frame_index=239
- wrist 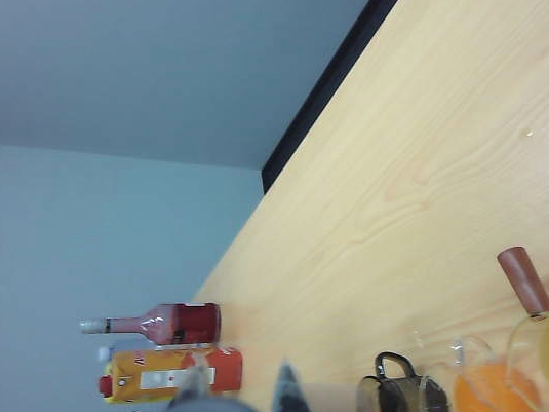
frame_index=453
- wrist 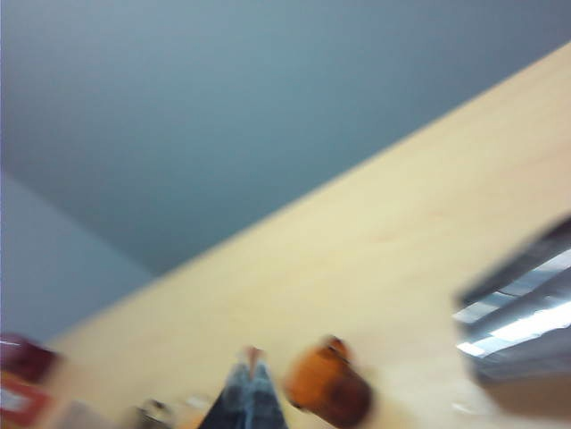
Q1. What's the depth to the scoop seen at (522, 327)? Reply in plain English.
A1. The scoop seen at (522, 327) sits about 30 centimetres away.

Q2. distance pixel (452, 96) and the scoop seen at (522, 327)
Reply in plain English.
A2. The distance is about 149 centimetres.

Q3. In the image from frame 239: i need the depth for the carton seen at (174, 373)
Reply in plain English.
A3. Approximately 85 centimetres.

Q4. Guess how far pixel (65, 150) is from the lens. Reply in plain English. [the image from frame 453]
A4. 214 centimetres, roughly.

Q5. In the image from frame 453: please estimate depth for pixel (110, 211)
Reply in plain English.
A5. Depth: 243 centimetres.

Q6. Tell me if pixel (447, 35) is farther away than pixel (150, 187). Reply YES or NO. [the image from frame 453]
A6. NO

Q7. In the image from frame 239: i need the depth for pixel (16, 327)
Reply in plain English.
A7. Looks like 199 centimetres.

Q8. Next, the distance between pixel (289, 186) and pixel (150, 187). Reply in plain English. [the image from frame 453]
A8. Estimated: 78 centimetres.

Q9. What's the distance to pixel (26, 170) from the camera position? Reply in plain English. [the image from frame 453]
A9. 227 centimetres or so.

